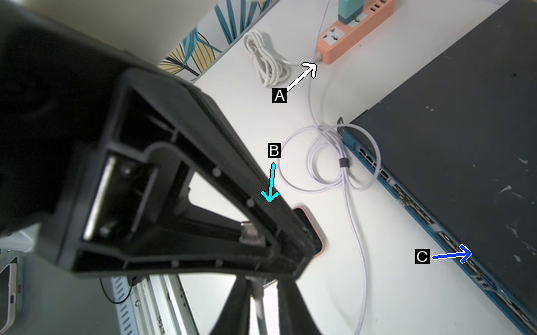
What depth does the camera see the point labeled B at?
It's roughly 0.065 m from the lens.
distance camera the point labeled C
Depth: 0.199 m.
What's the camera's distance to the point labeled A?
Somewhere near 0.400 m.
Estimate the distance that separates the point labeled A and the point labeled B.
About 0.408 m, straight-line.
